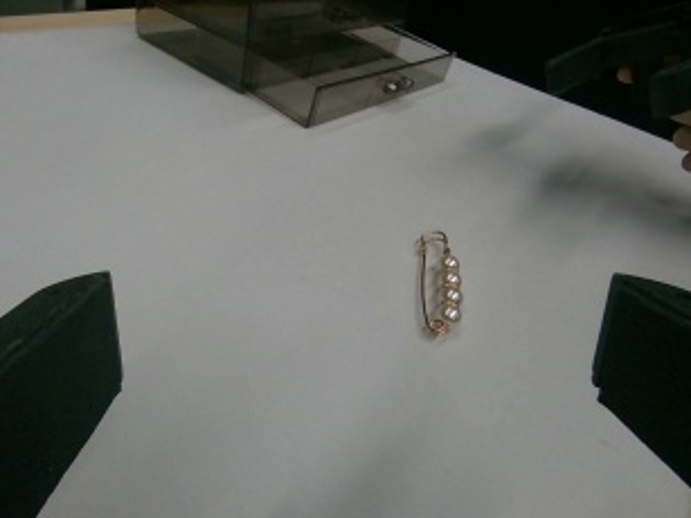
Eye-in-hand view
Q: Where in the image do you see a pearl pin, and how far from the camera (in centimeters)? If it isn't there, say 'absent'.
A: x=442, y=287, 24.8cm
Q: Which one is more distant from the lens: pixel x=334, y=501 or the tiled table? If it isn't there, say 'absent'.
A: absent
